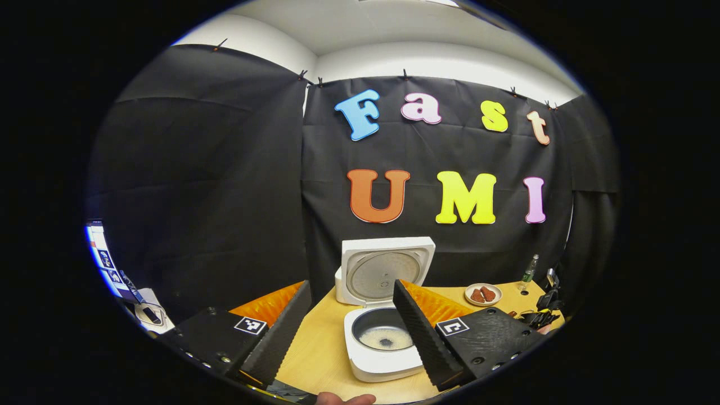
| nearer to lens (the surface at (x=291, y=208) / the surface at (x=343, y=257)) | the surface at (x=343, y=257) |
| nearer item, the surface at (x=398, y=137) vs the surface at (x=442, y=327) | the surface at (x=442, y=327) |
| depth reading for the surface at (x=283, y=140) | 78 centimeters |
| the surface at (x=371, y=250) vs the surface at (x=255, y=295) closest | the surface at (x=371, y=250) |
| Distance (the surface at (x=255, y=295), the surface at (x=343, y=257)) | 63 centimeters |
